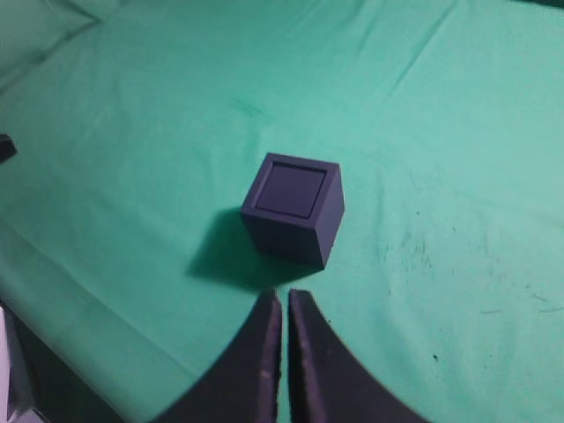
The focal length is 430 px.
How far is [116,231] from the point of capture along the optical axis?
0.54 meters

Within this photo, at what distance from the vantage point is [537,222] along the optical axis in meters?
0.44

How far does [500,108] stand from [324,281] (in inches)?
12.28

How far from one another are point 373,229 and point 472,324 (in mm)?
134

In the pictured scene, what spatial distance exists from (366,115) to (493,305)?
0.934 ft

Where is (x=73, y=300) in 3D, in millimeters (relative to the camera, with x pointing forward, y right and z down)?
(492, -237, 119)

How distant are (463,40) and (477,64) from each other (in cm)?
5.5

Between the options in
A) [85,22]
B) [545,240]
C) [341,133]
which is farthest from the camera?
[85,22]

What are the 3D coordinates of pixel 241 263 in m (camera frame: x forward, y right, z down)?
(0.479, -0.048, 0.075)

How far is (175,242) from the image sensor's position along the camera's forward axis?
514mm

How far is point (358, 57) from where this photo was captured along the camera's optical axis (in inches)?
25.63

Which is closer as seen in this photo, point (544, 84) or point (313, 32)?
point (544, 84)

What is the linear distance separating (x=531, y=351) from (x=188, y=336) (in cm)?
31.7

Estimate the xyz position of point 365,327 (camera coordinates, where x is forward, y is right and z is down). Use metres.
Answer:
(0.413, 0.077, 0.125)

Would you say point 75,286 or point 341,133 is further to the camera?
point 341,133

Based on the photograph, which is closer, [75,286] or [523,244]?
[523,244]

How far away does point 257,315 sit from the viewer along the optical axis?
9.7cm

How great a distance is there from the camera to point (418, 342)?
39.5 cm

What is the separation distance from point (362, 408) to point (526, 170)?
19.38 inches

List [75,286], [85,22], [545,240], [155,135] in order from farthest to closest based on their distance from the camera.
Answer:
[85,22], [155,135], [75,286], [545,240]

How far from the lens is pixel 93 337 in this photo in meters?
0.46

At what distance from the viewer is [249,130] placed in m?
0.60

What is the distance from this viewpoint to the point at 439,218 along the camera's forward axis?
1.526ft
